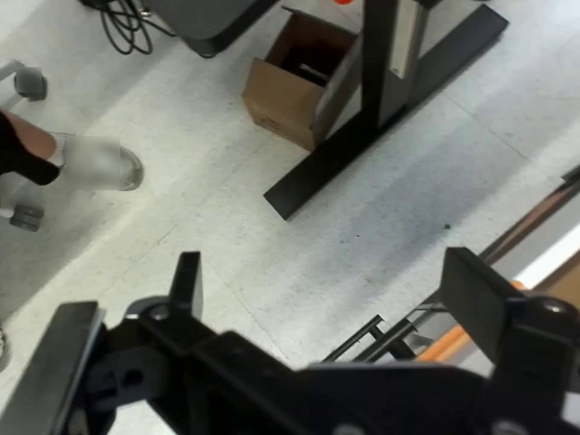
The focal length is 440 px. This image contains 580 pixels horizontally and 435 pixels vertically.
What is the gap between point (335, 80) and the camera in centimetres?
83.7

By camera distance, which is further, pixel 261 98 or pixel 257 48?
pixel 257 48

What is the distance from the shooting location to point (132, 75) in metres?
1.129

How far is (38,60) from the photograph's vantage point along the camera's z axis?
4.141 ft

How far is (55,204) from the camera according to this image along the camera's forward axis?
1.079 meters

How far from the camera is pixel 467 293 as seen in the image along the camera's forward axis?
141 mm

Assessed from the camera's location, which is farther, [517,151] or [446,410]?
[517,151]

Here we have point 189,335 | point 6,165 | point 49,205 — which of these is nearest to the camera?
point 189,335

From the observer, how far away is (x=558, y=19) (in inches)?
37.93

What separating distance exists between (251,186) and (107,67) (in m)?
0.558

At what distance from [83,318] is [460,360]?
27.7cm

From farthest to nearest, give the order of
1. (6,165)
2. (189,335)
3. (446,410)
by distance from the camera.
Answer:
(6,165) > (189,335) > (446,410)

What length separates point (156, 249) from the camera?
1006 mm

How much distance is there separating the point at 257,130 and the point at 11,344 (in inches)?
31.01

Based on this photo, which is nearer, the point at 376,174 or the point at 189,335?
the point at 189,335

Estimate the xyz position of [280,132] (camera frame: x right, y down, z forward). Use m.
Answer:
(-0.024, -0.193, 1.007)

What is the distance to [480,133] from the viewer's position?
93.9 centimetres

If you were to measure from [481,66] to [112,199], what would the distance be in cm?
88.2

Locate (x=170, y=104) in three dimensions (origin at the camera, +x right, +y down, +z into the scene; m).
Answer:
(-0.301, -0.284, 1.086)

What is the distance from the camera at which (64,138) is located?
1081 millimetres

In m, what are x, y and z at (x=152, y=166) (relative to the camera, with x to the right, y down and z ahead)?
(-0.337, -0.125, 1.057)

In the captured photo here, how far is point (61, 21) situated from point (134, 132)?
0.500m

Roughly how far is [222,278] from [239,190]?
0.670 feet
